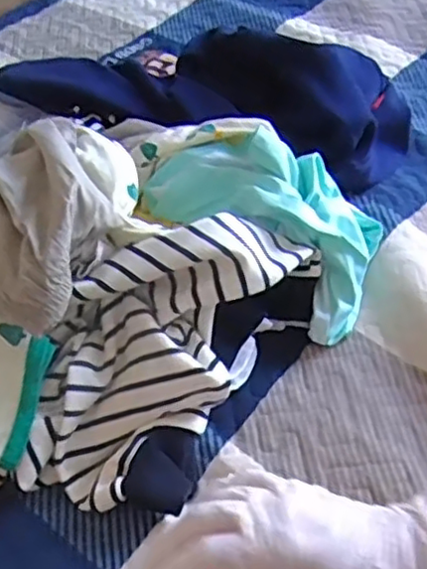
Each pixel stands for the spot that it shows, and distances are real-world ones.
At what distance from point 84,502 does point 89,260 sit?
0.600ft

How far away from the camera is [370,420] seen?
0.532 m

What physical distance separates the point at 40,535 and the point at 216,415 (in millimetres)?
157

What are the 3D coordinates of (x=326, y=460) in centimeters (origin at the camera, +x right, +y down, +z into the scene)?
(8.6, 13.4, 51.1)

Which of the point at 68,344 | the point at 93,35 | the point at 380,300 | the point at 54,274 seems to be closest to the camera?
the point at 54,274

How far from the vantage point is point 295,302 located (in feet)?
1.895

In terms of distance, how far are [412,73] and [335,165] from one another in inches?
11.10

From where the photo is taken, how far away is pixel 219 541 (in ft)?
1.132

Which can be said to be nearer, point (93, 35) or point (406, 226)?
point (406, 226)

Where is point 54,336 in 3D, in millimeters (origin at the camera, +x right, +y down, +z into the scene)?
(-127, 41, 536)

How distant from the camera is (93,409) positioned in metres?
0.515

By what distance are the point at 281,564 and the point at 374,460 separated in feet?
0.635

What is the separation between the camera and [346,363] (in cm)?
56.8

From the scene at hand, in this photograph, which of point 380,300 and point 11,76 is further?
point 11,76

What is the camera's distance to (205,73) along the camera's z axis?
2.477 ft

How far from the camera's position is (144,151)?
637mm

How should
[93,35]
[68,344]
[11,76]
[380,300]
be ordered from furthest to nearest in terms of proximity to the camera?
[93,35] > [11,76] > [380,300] > [68,344]

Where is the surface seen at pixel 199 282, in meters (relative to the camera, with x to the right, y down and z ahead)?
(-0.011, -0.002, 0.514)

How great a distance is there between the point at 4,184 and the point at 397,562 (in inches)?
14.72

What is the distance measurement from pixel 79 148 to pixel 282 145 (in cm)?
17.5

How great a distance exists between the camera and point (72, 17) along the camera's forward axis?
0.964 m

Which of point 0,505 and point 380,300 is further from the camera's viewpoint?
point 380,300

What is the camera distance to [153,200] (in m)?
0.629
